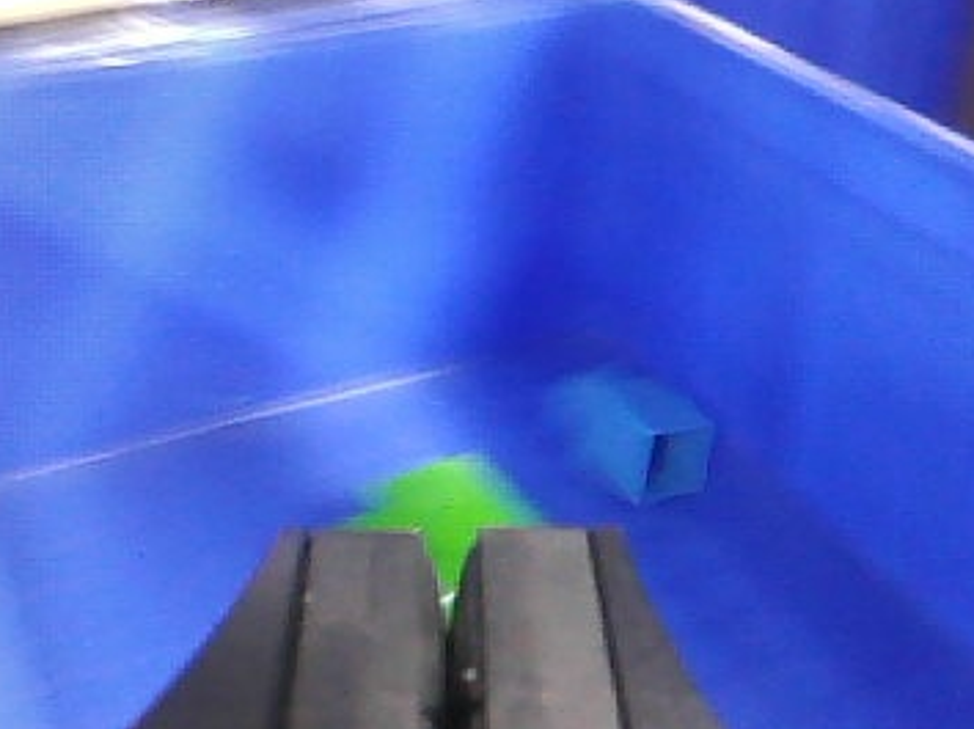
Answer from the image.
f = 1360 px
The blue bin is how far from the camera?
Answer:
Approx. 44.4 cm.
Any idea how wide the block is?
Answer:
Approx. 4.8 cm.
